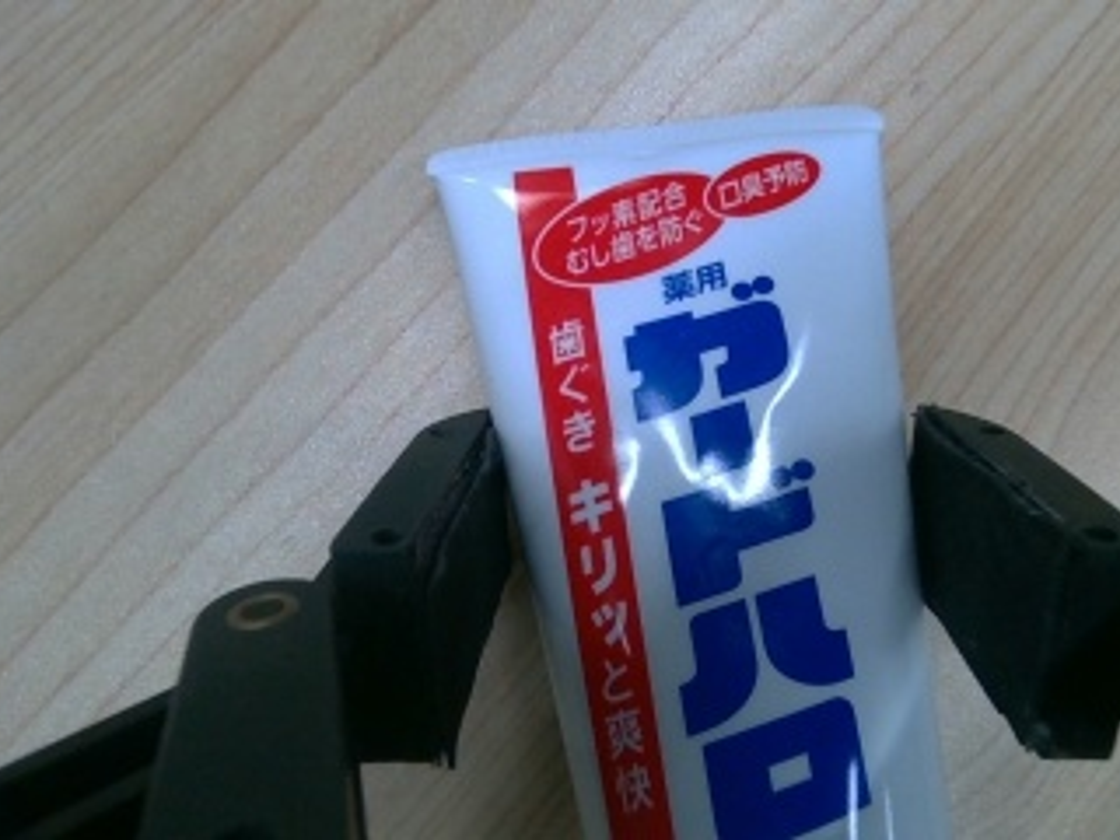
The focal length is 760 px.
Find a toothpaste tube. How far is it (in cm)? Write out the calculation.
Pixel: (712, 509)
Endpoints: (517, 506), (904, 469)
Size in the image = √((904 − 517)² + (506 − 469)²) = 389 px
Actual size ≈ 4.2 cm
Distance from the camera = focal length × actual size ÷ size in the image = 760 × 4.2 ÷ 389 = 8.2 cm
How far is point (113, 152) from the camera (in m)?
0.104
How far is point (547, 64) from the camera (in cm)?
10.8
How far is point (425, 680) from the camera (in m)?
0.067
